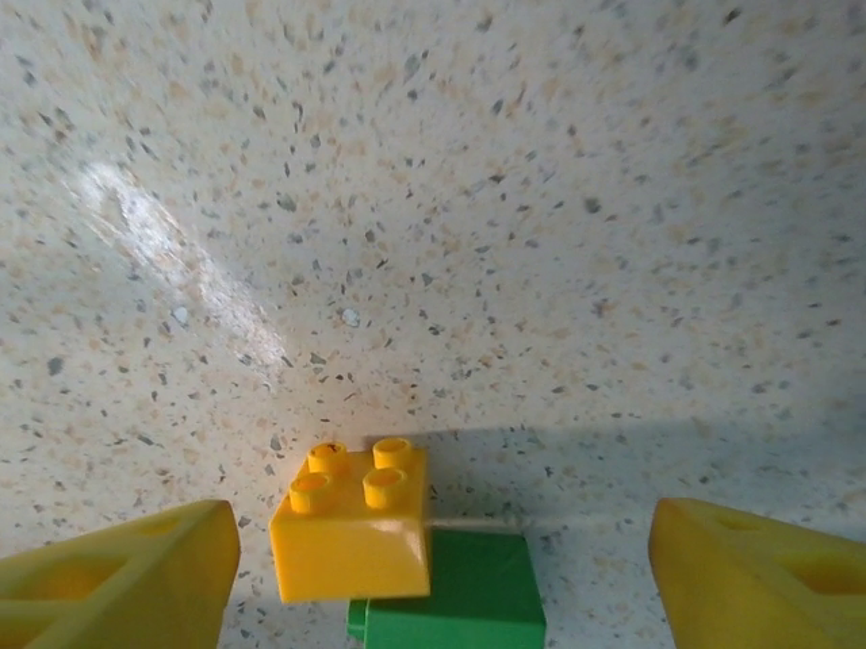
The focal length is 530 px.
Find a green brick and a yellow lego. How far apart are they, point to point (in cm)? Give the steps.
Green brick: at (482, 602), depth ≈ 11.5 cm
Yellow lego: at (347, 523), depth ≈ 10.6 cm
Offset across the image ≈ 3.5 cm
Depth offset = 11.5 - 10.6 = 0.9 cm
Distance = √(offset across the image² + depth offset²) = √(3.5² + 0.9²) = 3.6 cm
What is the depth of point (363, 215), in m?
0.123
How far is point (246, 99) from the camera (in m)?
0.118
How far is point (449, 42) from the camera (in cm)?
11.5
